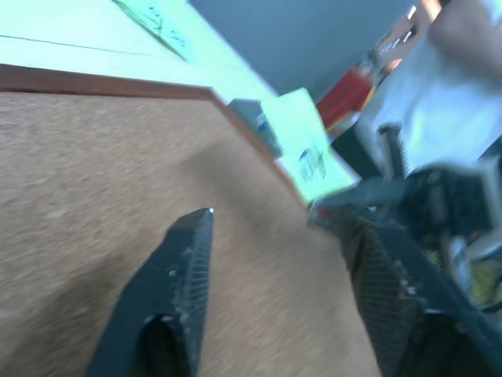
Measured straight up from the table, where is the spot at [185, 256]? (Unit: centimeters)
~6.0 centimetres
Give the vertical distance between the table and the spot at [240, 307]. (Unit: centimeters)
~0.0 centimetres
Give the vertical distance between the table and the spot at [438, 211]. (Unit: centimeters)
~9.6 centimetres
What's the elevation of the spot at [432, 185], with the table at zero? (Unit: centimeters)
~10.3 centimetres
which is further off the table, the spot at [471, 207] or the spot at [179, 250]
the spot at [471, 207]
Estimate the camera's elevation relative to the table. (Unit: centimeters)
~11.1 centimetres
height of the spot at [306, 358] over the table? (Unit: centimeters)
~0.0 centimetres
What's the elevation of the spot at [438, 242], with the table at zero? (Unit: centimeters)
~8.4 centimetres
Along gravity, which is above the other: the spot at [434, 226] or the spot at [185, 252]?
the spot at [434, 226]
